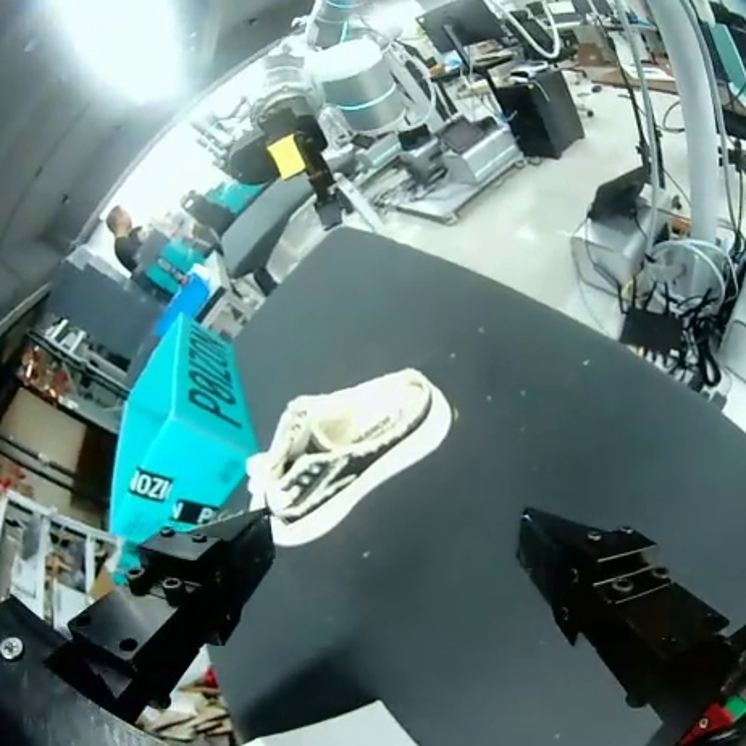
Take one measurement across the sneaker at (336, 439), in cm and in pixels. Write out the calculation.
Actual span ≈ 11.3 cm
Edges: (304, 398), (374, 487)
Span in pixels = √((374 − 304)² + (487 − 398)²) = 113 px
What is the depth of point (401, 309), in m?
0.457
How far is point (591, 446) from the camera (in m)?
0.247
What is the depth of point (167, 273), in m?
1.530
